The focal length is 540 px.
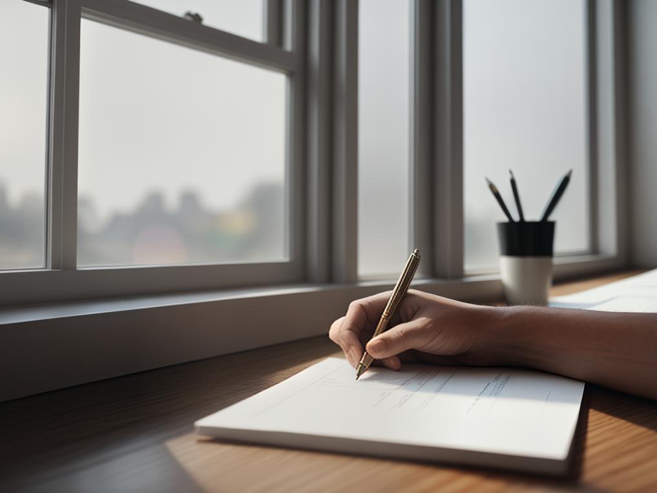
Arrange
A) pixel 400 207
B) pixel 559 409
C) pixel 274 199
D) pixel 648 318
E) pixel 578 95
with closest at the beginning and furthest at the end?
pixel 559 409 → pixel 648 318 → pixel 274 199 → pixel 400 207 → pixel 578 95

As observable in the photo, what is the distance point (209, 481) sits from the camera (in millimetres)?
390

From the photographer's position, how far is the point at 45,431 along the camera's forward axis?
0.49 m

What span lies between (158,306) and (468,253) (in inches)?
39.8

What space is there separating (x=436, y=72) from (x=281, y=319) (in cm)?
82

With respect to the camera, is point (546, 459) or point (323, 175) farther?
point (323, 175)

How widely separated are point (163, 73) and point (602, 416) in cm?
81

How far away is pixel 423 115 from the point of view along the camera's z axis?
4.48 ft

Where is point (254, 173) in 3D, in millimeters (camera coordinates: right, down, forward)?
(-145, -143, 1064)

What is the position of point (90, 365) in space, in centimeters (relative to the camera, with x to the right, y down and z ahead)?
(-29, 14, 65)

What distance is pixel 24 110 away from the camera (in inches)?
29.3

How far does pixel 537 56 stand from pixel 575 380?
1.57 meters

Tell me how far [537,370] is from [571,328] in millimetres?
65

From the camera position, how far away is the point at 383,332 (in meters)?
0.65

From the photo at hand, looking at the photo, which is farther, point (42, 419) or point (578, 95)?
point (578, 95)

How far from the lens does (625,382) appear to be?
23.6 inches

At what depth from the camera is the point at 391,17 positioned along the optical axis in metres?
1.32

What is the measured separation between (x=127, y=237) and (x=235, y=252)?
0.23 m

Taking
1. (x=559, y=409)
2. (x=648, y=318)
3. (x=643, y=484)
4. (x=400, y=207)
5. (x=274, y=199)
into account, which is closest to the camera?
(x=643, y=484)

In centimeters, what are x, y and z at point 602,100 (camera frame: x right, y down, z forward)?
(110, -59, 220)

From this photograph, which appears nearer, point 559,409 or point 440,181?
point 559,409

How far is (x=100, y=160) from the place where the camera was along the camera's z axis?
0.84 metres

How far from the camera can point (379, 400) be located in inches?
21.0
